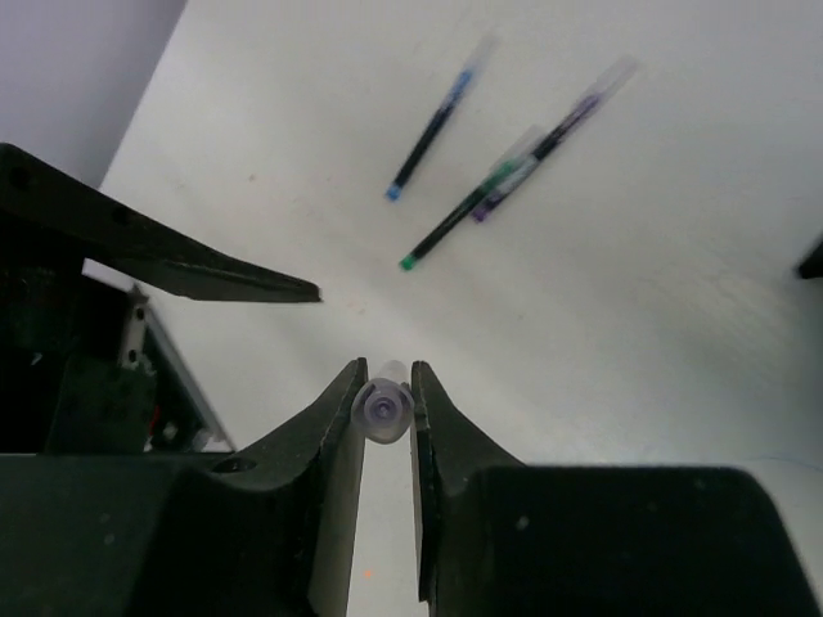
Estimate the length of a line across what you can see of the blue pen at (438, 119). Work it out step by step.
Real size: about 14.1 cm
Opposite edges: (389, 198), (491, 37)
Size in the image = sqrt((491 - 389)^2 + (198 - 37)^2) = 191 px
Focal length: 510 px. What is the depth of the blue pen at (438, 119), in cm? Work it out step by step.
Depth = focal length * real size / size in the image = 510 * 14.1 / 191 = 37.6 cm
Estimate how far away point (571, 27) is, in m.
0.340
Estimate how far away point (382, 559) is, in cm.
40.1
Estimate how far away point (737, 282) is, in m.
0.282
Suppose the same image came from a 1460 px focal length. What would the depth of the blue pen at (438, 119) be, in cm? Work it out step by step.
Depth = focal length * real size / size in the image = 1460 * 14.1 / 191 = 107.8 cm
